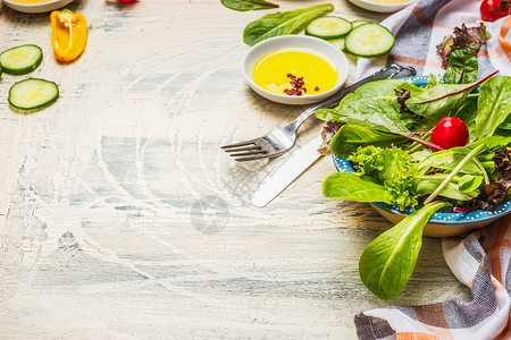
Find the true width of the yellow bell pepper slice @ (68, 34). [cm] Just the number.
3
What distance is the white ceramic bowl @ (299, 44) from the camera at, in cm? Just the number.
79
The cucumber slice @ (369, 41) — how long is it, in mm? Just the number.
44
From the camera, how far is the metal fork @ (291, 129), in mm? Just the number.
707
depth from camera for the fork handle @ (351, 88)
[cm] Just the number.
73
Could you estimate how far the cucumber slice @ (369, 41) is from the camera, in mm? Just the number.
774
